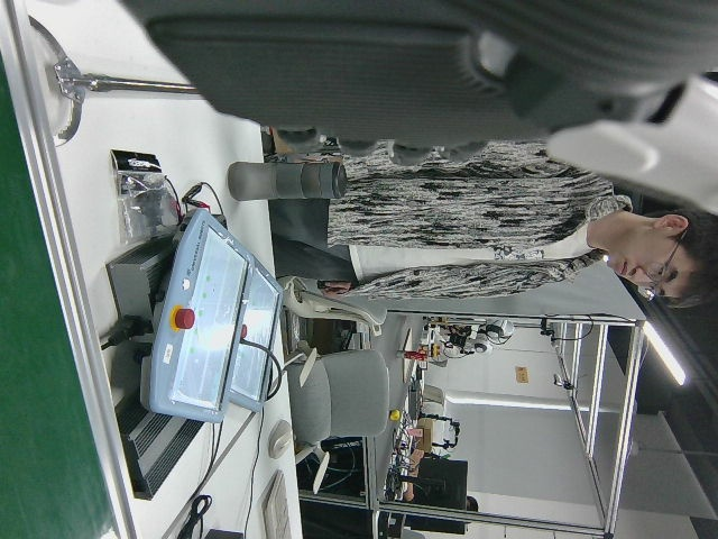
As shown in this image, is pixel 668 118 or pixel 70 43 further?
pixel 70 43

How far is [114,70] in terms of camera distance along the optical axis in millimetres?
705

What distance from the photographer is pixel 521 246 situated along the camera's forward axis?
1251mm

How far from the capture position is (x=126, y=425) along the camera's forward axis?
2.256ft

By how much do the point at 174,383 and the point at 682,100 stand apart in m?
0.73

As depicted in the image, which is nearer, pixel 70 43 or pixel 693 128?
pixel 693 128

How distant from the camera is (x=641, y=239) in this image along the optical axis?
1.06 meters

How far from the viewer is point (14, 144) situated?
1.069 feet

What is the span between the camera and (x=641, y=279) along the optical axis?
3.561 ft

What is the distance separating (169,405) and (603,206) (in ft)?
3.24

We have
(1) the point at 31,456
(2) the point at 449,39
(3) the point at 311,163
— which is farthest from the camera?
(3) the point at 311,163

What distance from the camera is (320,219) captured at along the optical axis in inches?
50.00

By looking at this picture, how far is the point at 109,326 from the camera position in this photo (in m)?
0.70

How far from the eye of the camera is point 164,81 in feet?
2.58

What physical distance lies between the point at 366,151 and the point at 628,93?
0.270ft

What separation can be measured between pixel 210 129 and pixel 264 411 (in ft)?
2.14

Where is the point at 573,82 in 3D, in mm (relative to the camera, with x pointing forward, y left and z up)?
(78, -32, 28)

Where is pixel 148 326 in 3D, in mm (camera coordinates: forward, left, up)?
(734, 300, -83)

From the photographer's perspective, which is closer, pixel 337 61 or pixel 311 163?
pixel 337 61

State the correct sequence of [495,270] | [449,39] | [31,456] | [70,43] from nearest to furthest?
[449,39], [31,456], [70,43], [495,270]

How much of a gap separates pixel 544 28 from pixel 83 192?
2.302 feet

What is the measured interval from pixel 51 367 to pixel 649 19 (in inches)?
12.90

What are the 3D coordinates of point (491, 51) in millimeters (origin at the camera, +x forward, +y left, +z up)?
(84, -21, 35)
